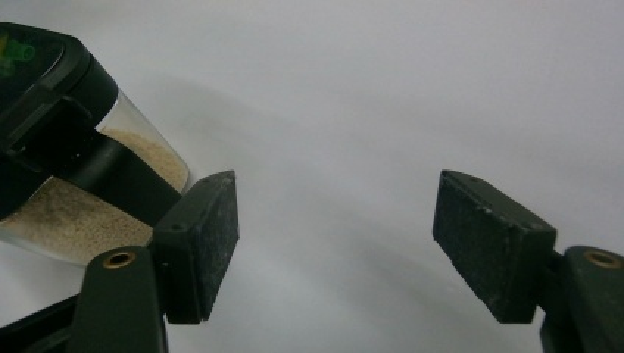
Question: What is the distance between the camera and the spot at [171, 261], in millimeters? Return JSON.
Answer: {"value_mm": 66}

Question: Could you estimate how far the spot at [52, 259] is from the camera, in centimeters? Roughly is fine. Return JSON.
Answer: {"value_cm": 17}

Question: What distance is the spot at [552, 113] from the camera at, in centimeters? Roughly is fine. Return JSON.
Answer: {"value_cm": 16}

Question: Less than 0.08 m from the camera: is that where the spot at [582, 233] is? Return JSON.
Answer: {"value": false}

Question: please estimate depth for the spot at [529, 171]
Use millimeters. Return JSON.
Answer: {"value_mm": 148}

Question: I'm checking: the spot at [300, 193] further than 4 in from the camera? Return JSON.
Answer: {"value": true}

